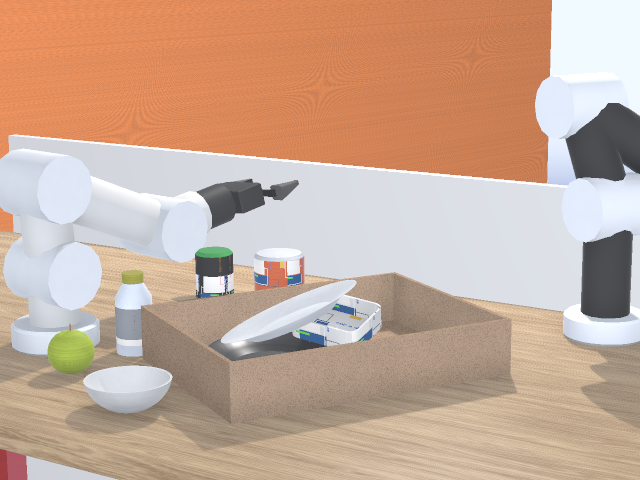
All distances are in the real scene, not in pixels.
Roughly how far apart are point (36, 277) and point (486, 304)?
27.72 inches

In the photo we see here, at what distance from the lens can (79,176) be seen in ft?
6.244

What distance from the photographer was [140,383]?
1748mm

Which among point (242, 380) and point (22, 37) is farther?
point (22, 37)

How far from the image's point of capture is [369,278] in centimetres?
204.6

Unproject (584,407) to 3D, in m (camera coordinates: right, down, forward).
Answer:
(0.322, 0.204, 1.695)

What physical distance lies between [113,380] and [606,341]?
68.8 centimetres

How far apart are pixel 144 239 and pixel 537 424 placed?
70.1cm

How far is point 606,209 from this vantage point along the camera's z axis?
190.2 centimetres

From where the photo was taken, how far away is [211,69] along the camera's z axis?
545.4 cm

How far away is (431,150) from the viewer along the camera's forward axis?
21.157 ft

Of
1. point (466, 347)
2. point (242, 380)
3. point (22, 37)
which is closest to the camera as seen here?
point (242, 380)

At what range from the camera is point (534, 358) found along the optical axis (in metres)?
1.894

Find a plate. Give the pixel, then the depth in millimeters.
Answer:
[289,314], 1881 millimeters

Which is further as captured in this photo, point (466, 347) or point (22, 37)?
point (22, 37)

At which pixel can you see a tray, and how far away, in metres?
[344,323], 1.917 metres

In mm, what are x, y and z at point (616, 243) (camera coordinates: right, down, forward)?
(413, 5, 1936)

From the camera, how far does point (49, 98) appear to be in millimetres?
4951

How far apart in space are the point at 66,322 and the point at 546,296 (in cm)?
77.7
